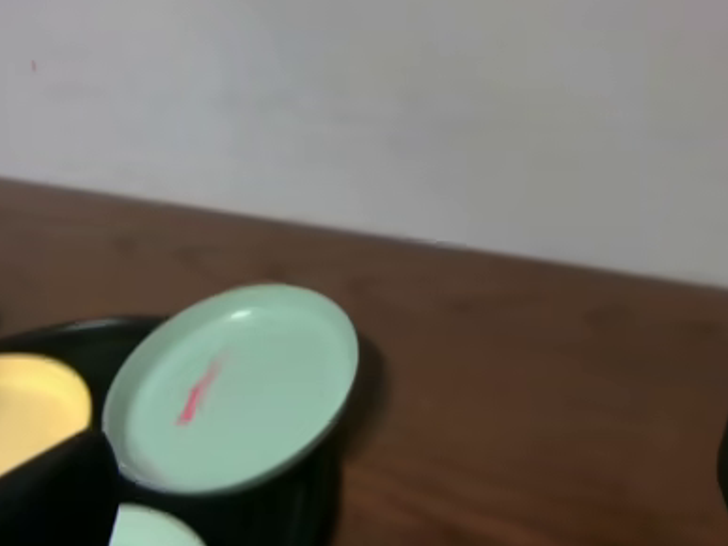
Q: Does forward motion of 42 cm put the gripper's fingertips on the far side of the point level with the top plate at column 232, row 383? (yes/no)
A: Yes.
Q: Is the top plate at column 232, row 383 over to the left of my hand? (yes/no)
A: Yes.
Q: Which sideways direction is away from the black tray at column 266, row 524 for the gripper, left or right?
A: Right.
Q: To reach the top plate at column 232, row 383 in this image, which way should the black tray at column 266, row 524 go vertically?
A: Up.
